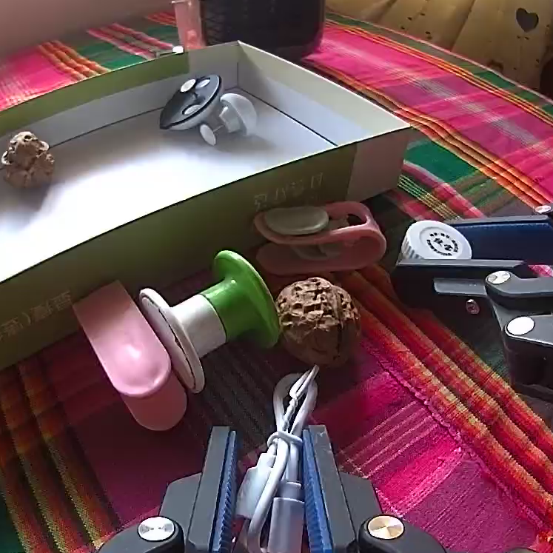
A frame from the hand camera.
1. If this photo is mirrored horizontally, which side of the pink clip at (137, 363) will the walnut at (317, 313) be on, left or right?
Left.
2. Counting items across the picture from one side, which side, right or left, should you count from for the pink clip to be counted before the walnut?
Left.
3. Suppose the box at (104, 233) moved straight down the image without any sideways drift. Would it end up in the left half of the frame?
Yes.
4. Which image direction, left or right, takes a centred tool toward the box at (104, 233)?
Left.
